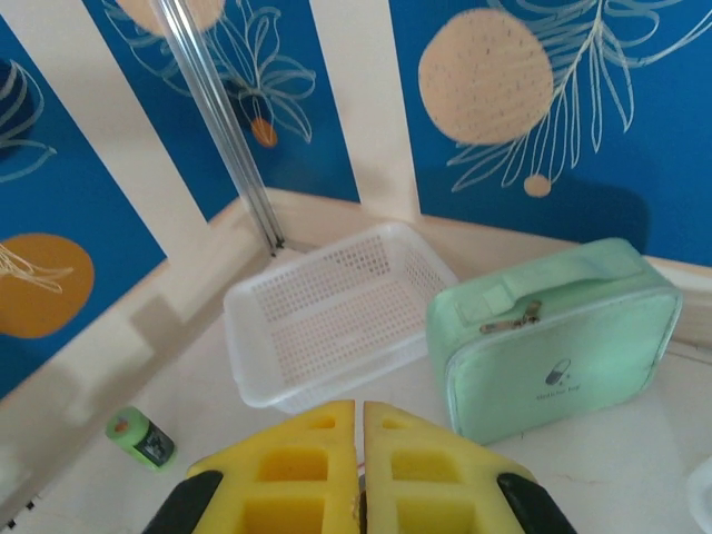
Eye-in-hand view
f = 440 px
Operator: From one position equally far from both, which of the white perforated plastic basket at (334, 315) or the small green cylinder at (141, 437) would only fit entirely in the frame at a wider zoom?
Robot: The white perforated plastic basket
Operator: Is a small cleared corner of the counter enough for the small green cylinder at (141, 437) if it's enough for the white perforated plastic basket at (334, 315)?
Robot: Yes
